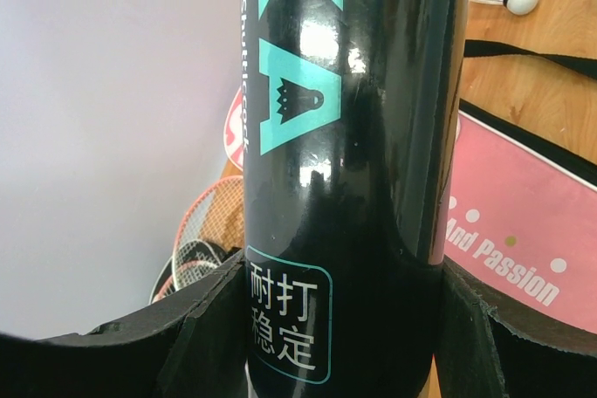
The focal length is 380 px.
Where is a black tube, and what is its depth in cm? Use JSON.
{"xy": [351, 61], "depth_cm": 8.2}
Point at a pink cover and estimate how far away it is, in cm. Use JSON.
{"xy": [593, 261], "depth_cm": 24.8}
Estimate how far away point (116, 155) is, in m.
0.59
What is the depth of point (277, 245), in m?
0.10
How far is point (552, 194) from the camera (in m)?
0.28
